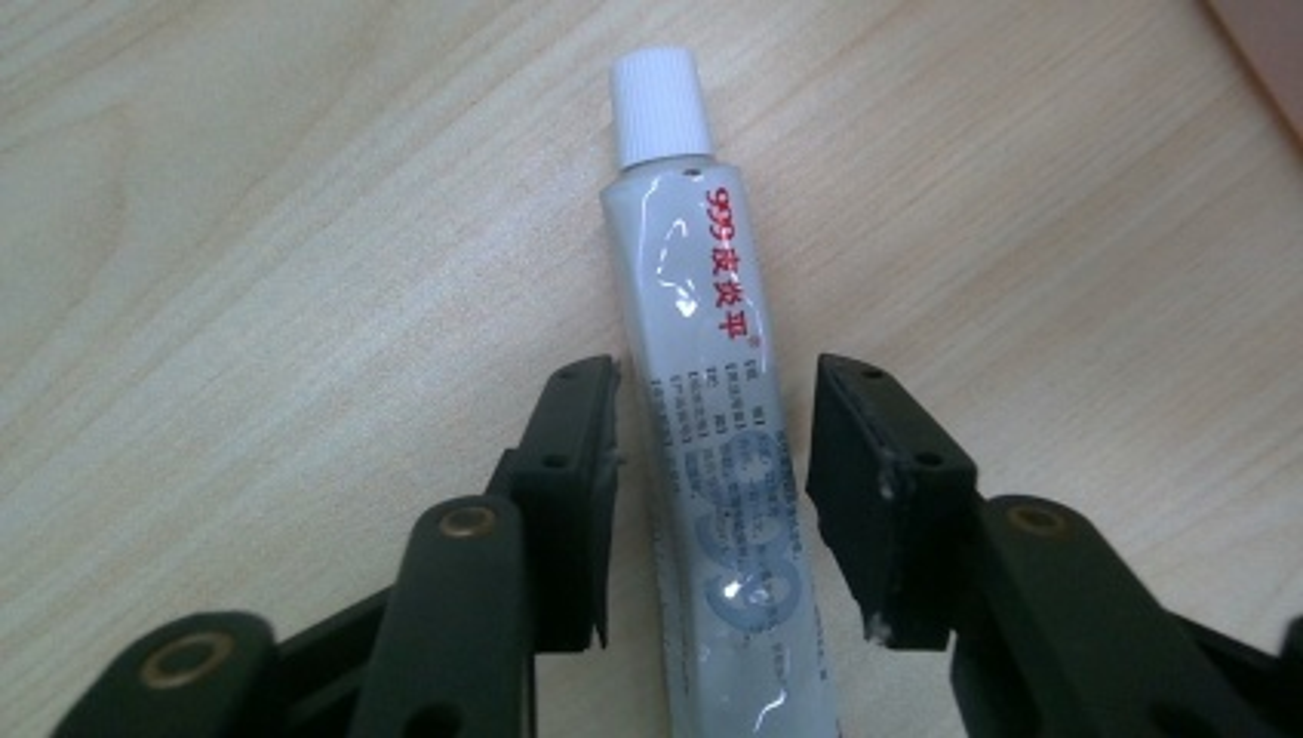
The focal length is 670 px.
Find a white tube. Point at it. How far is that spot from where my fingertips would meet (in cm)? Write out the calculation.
Where the fingertips would meet: pixel (712, 407), depth ≈ 11.2 cm
White tube: pixel (748, 687), depth ≈ 10.1 cm
Forward = object depth − fingertip depth = 10.1 − 11.2 = -1.1 cm
Right of the fingertips ≈ 0.4 cm
Down from the fingertips ≈ 4.2 cm
Distance = √(forward² + right² + down²) = √((-1.1)² + 0.4² + 4.2²) = 4.4 cm
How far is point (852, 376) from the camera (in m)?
0.088
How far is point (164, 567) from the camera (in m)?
0.112
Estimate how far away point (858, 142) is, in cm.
11.6
